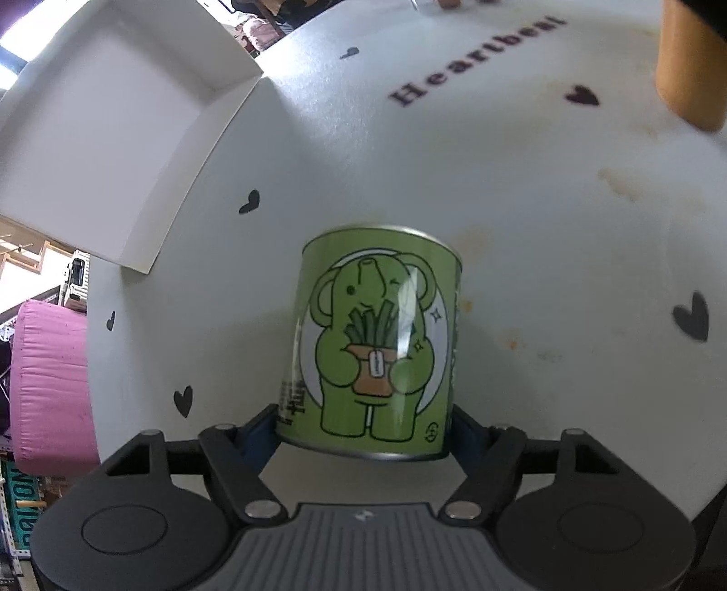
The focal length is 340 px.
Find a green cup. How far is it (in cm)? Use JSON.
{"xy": [374, 341], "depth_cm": 9.5}
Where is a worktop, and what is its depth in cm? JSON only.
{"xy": [522, 254], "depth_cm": 14.2}
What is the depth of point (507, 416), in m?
0.129
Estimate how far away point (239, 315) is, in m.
0.207
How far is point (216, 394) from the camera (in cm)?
20.0
